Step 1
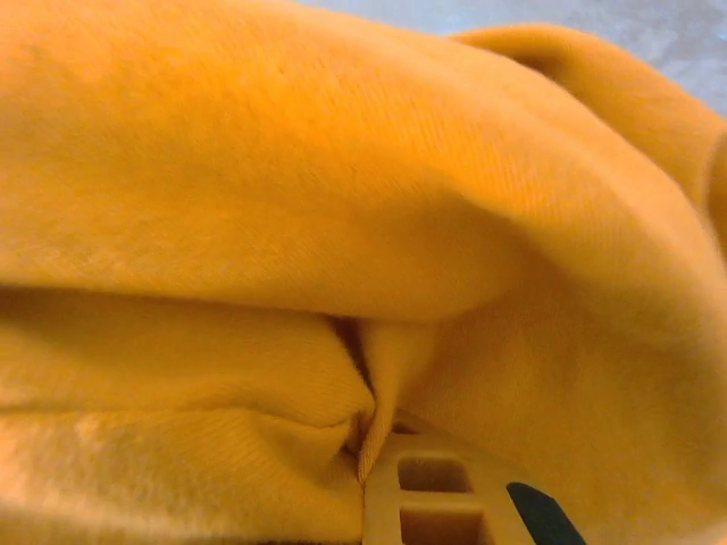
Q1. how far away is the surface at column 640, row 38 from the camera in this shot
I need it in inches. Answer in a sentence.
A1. I'd estimate 9.5 inches.

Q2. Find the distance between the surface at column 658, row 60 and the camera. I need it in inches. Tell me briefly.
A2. Approximately 9.2 inches.

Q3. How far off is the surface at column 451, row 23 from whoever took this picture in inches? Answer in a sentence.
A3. That's 12.3 inches.

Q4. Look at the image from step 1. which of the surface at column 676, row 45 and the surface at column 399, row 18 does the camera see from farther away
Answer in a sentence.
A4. The surface at column 399, row 18 lies farther out.

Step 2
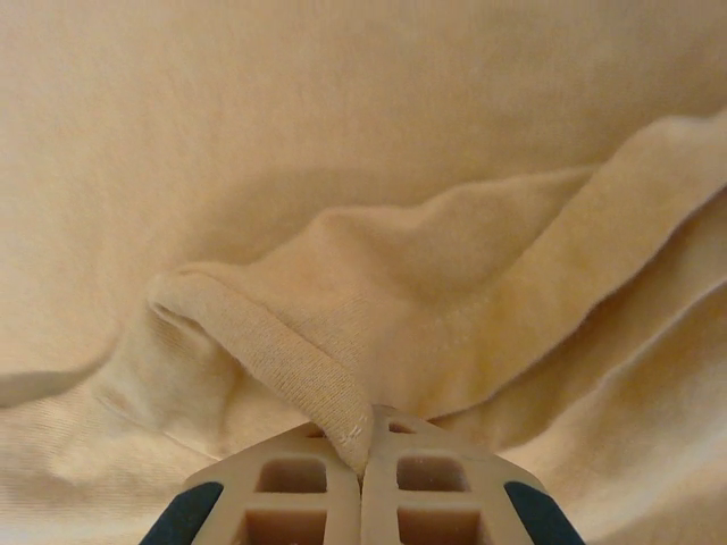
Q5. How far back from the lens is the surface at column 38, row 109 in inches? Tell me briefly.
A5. Estimated at 3.9 inches.

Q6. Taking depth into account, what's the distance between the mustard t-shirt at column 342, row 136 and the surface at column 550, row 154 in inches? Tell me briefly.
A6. Looks like 1.9 inches.

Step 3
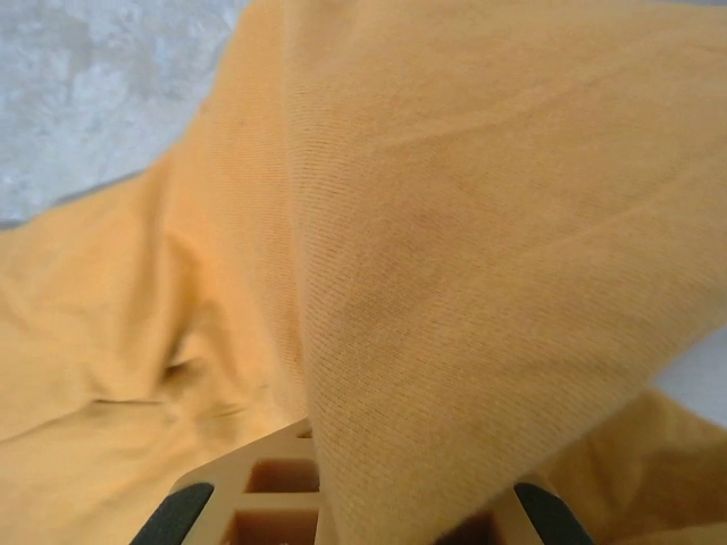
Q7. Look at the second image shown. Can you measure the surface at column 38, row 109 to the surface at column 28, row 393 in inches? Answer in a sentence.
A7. I'd say 2.8 inches.

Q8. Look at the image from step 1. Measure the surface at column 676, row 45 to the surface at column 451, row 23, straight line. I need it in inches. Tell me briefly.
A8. Roughly 5.6 inches in a straight line.

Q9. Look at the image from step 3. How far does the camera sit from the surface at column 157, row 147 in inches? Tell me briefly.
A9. 9.2 inches from the camera.

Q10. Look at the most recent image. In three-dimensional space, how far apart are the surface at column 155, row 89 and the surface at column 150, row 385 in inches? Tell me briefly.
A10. Approximately 6.0 inches.

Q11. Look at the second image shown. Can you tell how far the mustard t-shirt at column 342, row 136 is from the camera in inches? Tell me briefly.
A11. Roughly 4.1 inches from the viewpoint.

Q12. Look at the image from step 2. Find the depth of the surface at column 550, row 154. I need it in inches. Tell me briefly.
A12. 4.1 inches from the camera.

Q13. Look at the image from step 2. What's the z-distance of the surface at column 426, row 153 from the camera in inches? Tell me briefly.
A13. Roughly 4.1 inches.

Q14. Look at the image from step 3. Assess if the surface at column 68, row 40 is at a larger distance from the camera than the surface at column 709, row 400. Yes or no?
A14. Yes.

